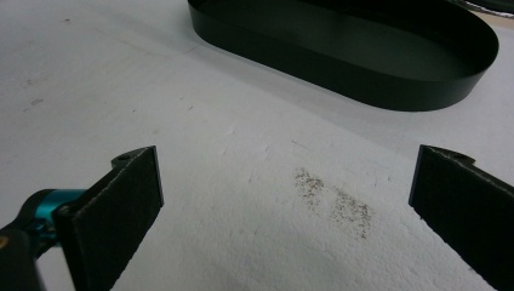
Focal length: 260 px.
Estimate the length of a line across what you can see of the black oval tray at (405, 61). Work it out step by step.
Actual size ≈ 20.8 cm
Edges: (244, 55), (495, 55)
Size in pixels = 495 - 244 = 251 px
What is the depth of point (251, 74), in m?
0.235
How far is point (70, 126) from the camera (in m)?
0.196
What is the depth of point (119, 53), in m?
0.258
